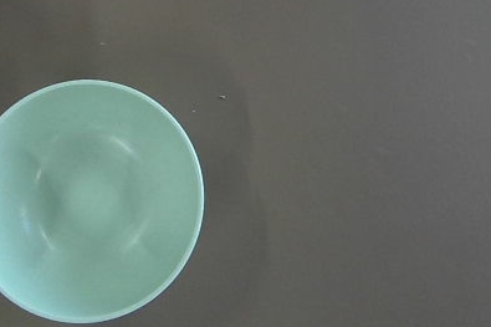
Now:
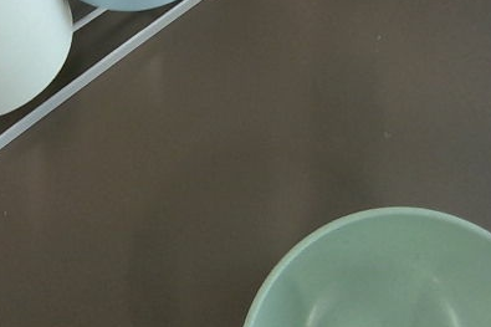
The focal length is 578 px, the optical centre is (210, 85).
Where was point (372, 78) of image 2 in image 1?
[88, 4]
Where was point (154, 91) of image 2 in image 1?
out of view
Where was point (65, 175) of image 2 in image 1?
out of view
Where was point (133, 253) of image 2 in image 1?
out of view
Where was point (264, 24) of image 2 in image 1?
out of view
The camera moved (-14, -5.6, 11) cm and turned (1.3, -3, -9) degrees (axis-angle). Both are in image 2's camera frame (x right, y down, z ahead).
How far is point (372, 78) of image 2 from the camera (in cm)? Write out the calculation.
In image 1: (88, 4)
Lens distortion: small
Corrected for the turn = (88, 4) rotated by (-1.3, 3, 9) degrees = (132, 2)
Disparity in x = 132 - 372 = -240 px
Pixels from centre = 132 - 210 = -78 px
Depth = (focal length * move right - pixels from centre * move ahead) / disparity = (578 * (-14) - (-78) * 11) / (-240) = (-8092 - (-858)) / (-240) = -7234 / (-240) = 30.1 cm
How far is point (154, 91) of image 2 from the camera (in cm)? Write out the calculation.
In image 1: out of view, so can't triangulate
Depth: about 30.1 cm
